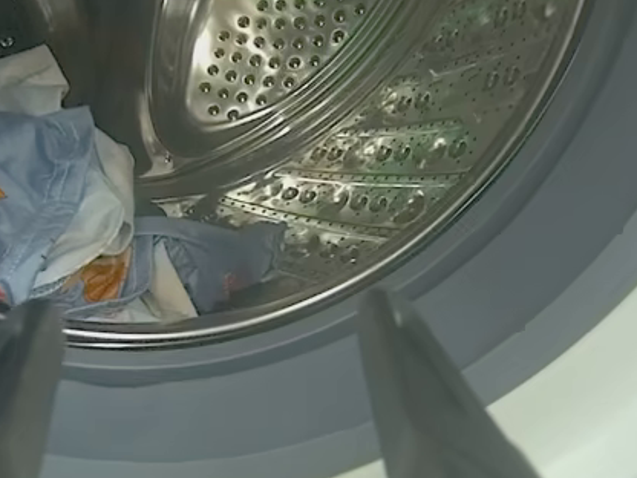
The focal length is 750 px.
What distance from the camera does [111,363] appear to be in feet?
0.944

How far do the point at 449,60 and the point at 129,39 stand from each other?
0.207 metres

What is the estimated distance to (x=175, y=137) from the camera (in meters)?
0.508

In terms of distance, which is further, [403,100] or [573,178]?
[403,100]

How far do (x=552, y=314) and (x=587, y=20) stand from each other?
0.330ft

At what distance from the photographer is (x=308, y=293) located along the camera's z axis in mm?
326

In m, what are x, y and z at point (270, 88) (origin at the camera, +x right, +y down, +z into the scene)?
(-0.034, -0.106, 0.525)

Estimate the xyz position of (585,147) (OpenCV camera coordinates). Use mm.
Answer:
(89, -31, 261)

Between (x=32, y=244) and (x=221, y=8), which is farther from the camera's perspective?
(x=221, y=8)

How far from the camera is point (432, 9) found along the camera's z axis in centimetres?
50.7

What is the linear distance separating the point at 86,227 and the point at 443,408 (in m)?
0.276

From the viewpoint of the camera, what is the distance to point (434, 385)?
0.082m

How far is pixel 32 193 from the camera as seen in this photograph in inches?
12.53

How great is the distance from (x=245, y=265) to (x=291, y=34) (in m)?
0.192

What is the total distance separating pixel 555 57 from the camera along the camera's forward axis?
0.276 m

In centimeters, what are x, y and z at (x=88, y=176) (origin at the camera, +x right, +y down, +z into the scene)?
(-10.7, -2.8, 34.0)

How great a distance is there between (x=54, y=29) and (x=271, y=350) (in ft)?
0.858

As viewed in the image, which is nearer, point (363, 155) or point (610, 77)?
point (610, 77)

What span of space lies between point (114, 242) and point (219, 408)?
0.352 ft

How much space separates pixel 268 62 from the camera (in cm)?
51.4

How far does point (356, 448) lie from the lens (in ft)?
0.953
